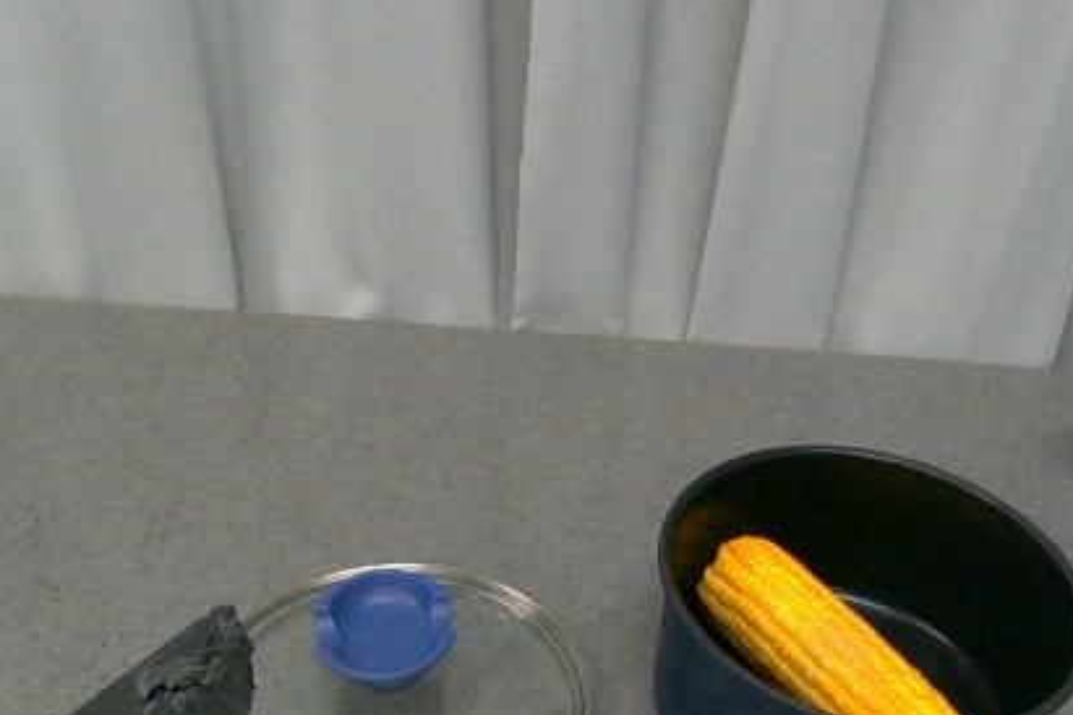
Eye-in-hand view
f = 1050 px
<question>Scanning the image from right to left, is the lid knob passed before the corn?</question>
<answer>no</answer>
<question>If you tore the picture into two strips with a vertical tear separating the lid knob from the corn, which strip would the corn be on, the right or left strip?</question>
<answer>right</answer>
